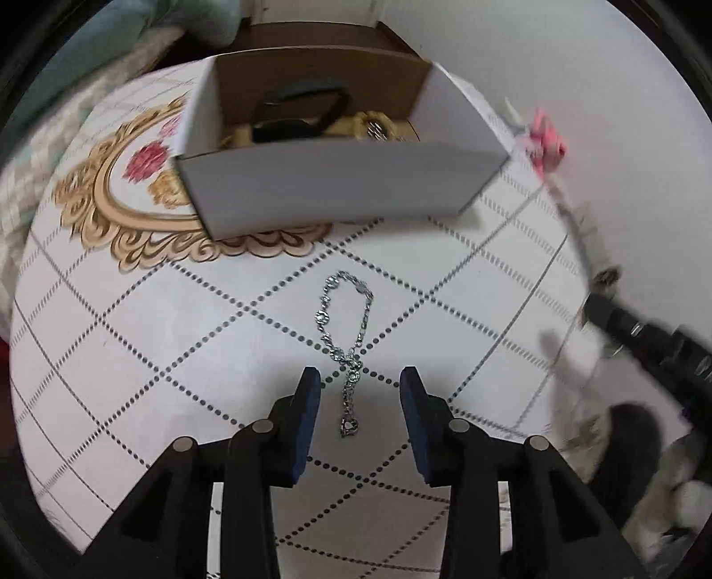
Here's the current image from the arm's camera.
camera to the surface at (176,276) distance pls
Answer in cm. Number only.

13.7

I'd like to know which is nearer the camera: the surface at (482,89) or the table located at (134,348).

table located at (134,348)

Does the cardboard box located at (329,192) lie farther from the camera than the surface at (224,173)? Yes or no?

Yes

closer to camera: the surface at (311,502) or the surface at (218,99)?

surface at (311,502)

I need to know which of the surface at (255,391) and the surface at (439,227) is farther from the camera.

surface at (439,227)

